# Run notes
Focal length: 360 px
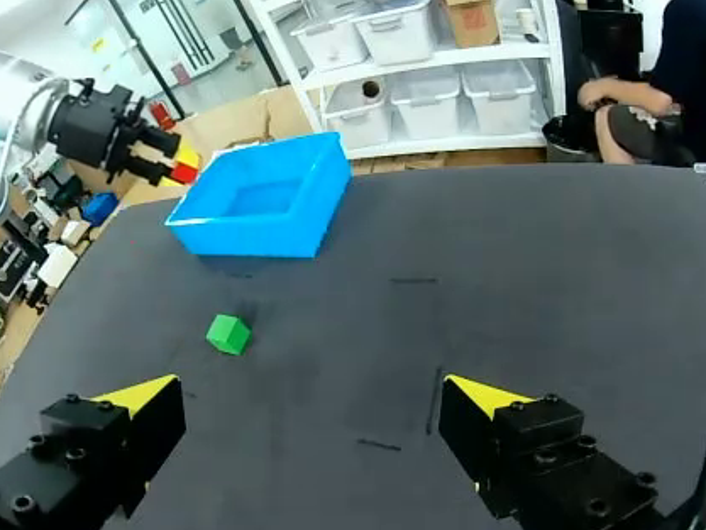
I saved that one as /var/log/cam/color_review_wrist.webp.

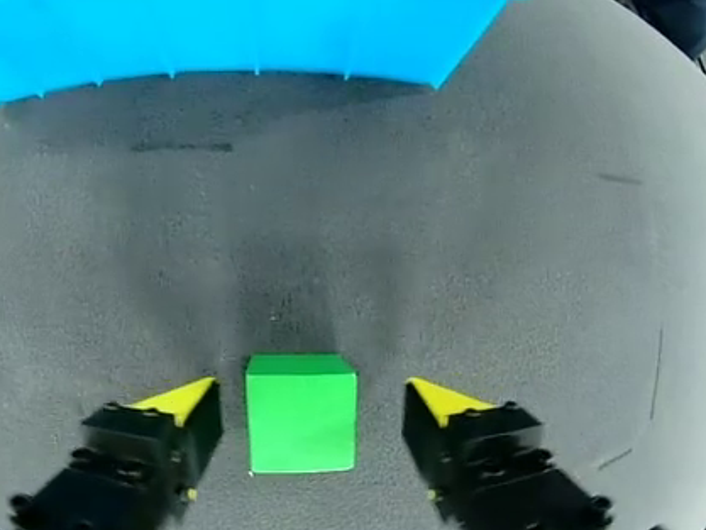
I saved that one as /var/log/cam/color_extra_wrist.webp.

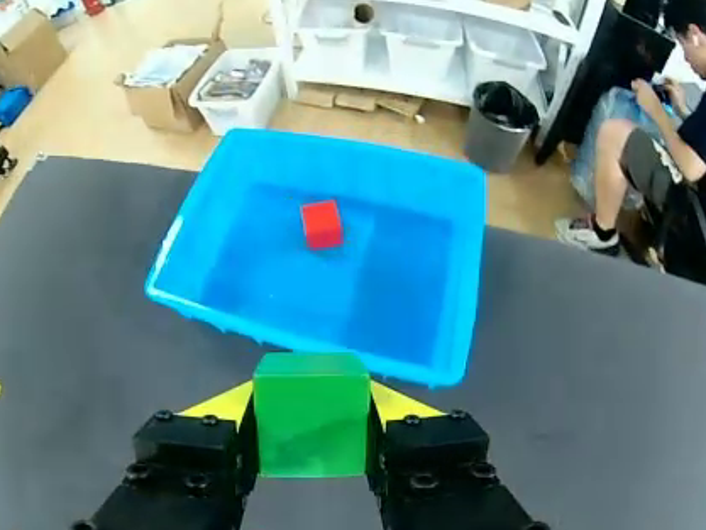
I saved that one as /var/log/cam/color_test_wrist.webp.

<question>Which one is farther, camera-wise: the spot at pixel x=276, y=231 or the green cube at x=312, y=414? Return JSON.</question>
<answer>{"estimate": "spot at pixel x=276, y=231"}</answer>
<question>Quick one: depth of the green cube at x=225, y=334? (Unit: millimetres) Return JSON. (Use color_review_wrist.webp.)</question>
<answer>{"estimate_mm": 343}</answer>
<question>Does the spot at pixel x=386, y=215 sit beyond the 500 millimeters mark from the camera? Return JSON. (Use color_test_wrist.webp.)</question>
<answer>{"estimate": false}</answer>
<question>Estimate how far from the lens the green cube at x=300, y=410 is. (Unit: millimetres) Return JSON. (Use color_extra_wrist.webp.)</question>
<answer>{"estimate_mm": 85}</answer>
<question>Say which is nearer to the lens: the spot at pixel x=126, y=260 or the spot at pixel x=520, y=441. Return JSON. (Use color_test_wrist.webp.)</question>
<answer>{"estimate": "spot at pixel x=520, y=441"}</answer>
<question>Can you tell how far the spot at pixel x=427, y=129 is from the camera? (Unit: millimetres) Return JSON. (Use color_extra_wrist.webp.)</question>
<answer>{"estimate_mm": 128}</answer>
